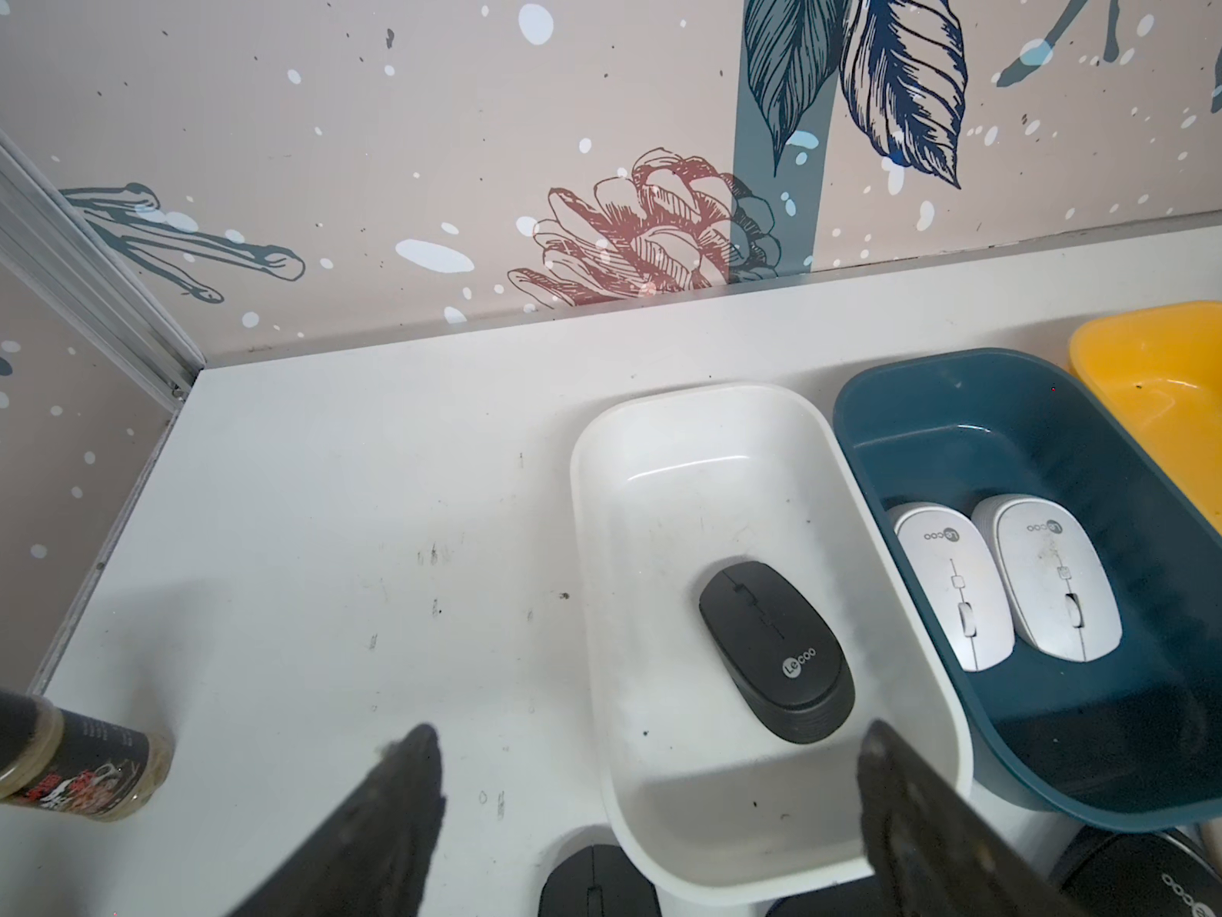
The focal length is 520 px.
- What's the distance from my viewpoint to the black mouse @ column 774, row 639? A rough figure will do. Write numbers in words.
- twenty-eight centimetres
- Measured side to side, is the black mouse @ column 774, row 639 larger than 3 centimetres?
- yes
- How far does the white tray @ column 713, row 478 sit from the black mouse @ column 774, row 639? A rough figure will do. Write numbers in words.
- twelve centimetres
